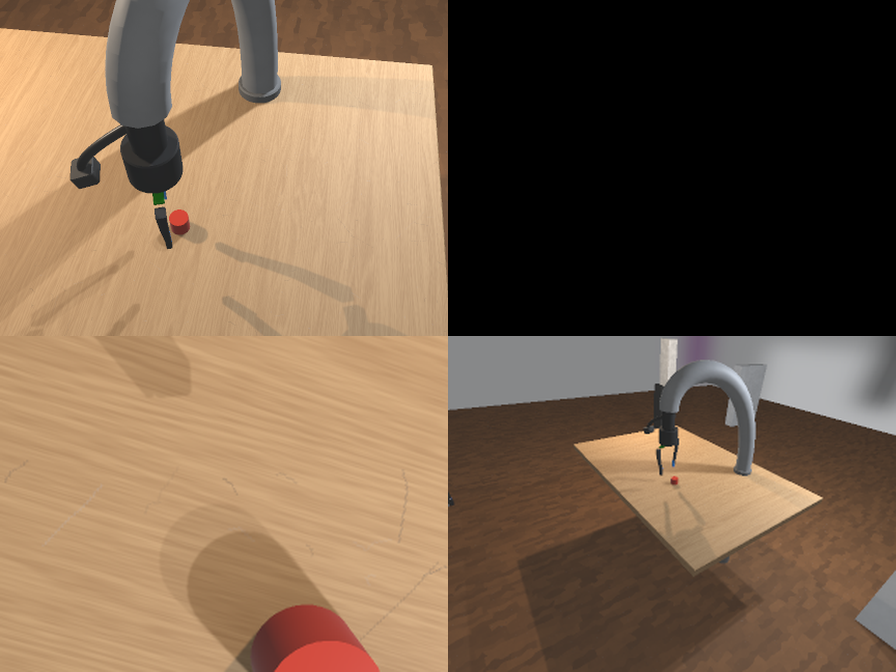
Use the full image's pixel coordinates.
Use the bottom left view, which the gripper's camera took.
- camera range to the spot at (402, 406): 9.1 inches
- camera-to-spot at (253, 500) distance: 9.2 inches
- measured distance the spot at (253, 500) to the spot at (402, 406): 2.0 inches
- viewer distance to the spot at (232, 663): 9.6 inches
- the spot at (36, 376) distance from lens: 8.6 inches
- lens-to-spot at (126, 579) distance: 9.2 inches
- measured distance the spot at (36, 376) to the spot at (144, 576): 2.6 inches
